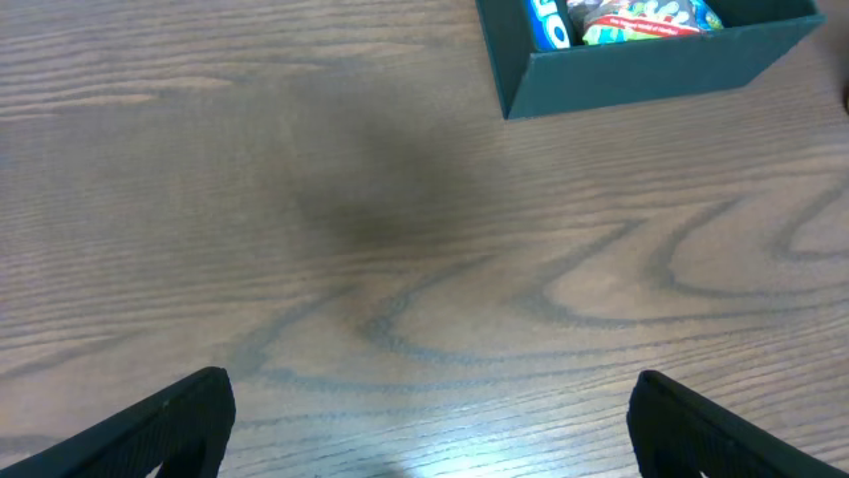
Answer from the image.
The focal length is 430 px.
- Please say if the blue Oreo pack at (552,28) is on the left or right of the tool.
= right
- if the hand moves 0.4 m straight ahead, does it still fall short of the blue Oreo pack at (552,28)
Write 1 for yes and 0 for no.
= 0
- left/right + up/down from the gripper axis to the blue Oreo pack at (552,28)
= right 0.089 m and up 0.073 m
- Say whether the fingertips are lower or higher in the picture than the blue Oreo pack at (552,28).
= lower
